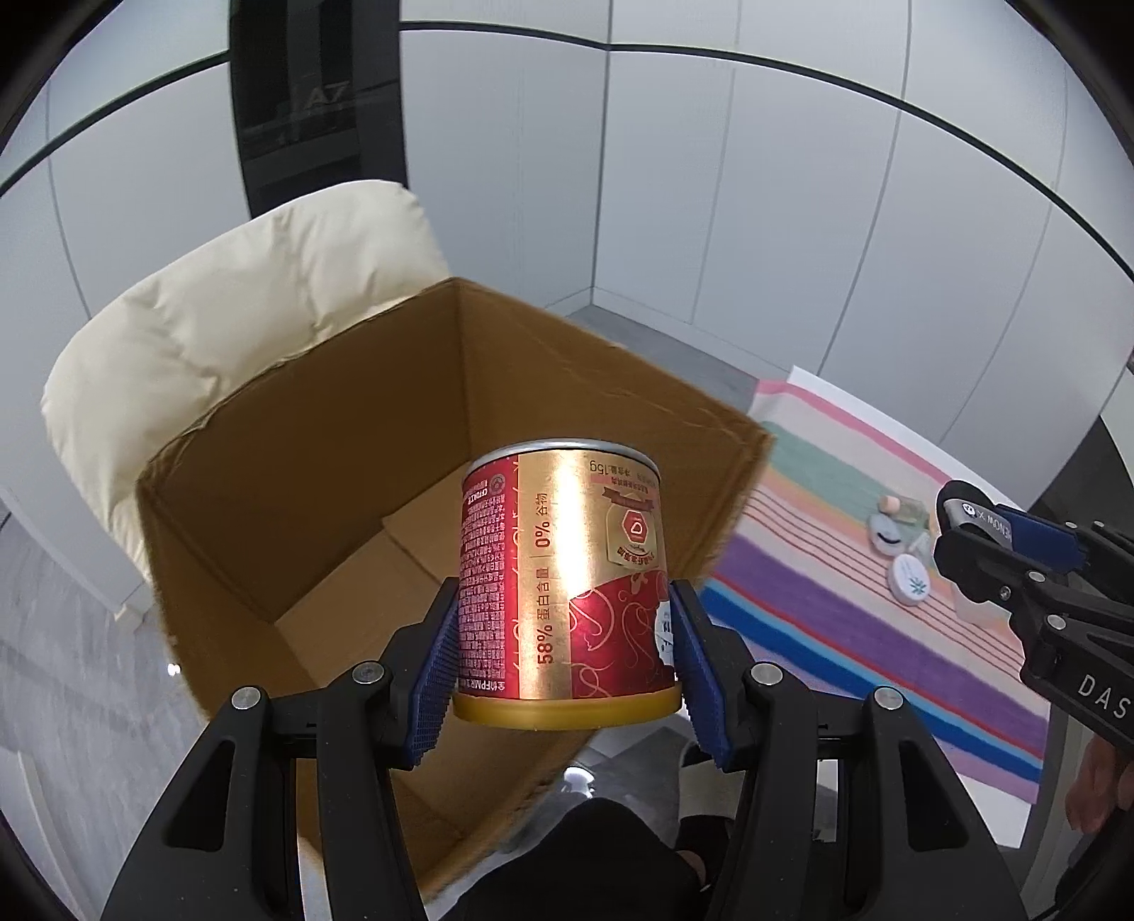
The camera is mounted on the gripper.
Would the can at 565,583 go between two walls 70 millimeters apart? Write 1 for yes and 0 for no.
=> 1
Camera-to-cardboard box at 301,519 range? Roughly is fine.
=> 312 millimeters
